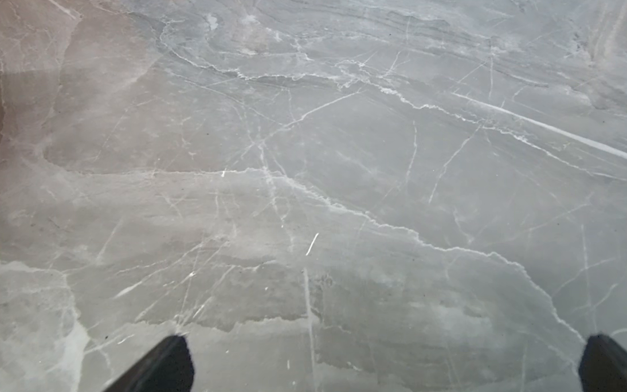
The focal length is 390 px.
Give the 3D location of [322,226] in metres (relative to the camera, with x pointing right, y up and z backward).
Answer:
(0.006, -0.014, -0.205)

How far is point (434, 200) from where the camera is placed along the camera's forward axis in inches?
7.79

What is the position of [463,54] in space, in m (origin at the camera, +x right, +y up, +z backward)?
(0.108, 0.095, -0.253)

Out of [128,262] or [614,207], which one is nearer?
[614,207]

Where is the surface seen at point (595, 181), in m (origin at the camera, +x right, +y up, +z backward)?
(0.150, 0.006, -0.181)

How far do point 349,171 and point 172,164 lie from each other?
0.10m

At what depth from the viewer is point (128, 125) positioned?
0.900 feet

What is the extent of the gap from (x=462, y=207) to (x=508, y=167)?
3.7 centimetres

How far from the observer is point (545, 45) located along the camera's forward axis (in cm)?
24.2

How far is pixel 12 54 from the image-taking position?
13.69 inches

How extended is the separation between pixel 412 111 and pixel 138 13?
263 mm

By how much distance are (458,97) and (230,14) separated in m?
0.21

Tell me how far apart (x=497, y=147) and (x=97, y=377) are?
0.21m

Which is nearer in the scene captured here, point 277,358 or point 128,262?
point 277,358

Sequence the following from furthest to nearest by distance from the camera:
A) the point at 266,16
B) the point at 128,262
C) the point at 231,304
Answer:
the point at 266,16
the point at 128,262
the point at 231,304

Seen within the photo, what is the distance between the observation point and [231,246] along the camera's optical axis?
21.0 cm

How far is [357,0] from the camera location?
31.4 centimetres

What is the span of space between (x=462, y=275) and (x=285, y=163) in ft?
0.38

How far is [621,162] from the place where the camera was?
0.600 ft

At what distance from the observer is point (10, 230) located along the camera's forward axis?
24.4 centimetres

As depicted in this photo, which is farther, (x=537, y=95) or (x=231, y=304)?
(x=537, y=95)

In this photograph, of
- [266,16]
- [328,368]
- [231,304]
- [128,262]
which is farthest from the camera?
[266,16]

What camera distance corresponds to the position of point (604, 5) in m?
0.25
